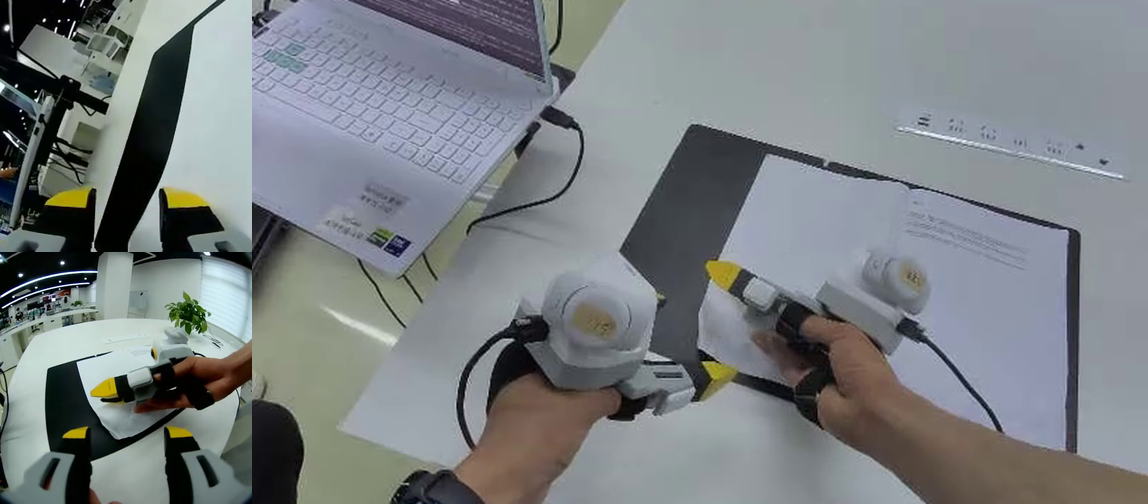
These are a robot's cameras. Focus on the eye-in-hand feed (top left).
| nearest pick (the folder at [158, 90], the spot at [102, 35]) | the folder at [158, 90] |
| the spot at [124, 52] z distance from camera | 3085 mm |
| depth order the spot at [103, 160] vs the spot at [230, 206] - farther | the spot at [103, 160] |
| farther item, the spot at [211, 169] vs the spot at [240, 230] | the spot at [211, 169] |
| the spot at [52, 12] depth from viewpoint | 4348 mm |
